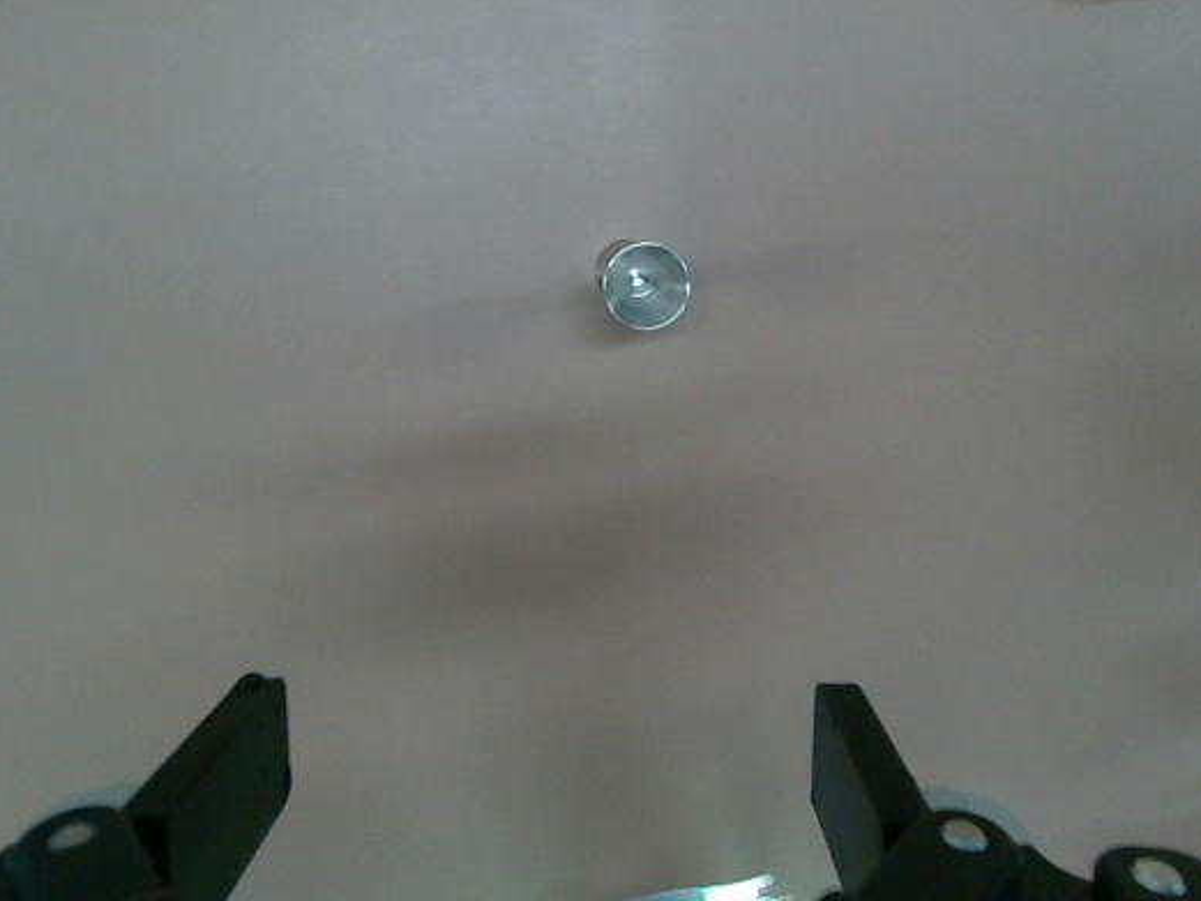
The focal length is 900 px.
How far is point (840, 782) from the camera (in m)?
0.138
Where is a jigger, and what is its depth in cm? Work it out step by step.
Pixel: (644, 284)
Edge pixels: (598, 286), (690, 286)
Apparent size = 690 - 598 = 92 px
Actual size ≈ 6.2 cm
Depth = focal length * actual size / apparent size = 900 * 6.2 / 92 = 60.7 cm
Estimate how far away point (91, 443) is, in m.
0.583
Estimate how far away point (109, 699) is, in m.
0.615
